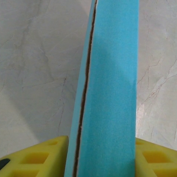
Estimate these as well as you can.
Question: How far is the paper box seen at [108, 92] from where the picture was taken (inches)? Reply in plain English.
Answer: From the lens, the paper box seen at [108, 92] is about 2.6 in away.

Question: how far between the surface at [168, 115] and the surface at [119, 88]
I need it in inches. Reply in plain English.
Answer: Taking depth into account, the surface at [168, 115] and the surface at [119, 88] are 7.7 in apart.

Question: Distance of the surface at [119, 88] from the lens (inches)? Reply in plain English.
Answer: The estimated depth of the surface at [119, 88] from the camera is 2.7 in.

Question: Tell me the depth offset from the surface at [113, 80] to the surface at [36, 17]. I need it in inches. Reply in plain English.
Answer: The surface at [36, 17] is farther from the camera than the surface at [113, 80] by 6.5 in.

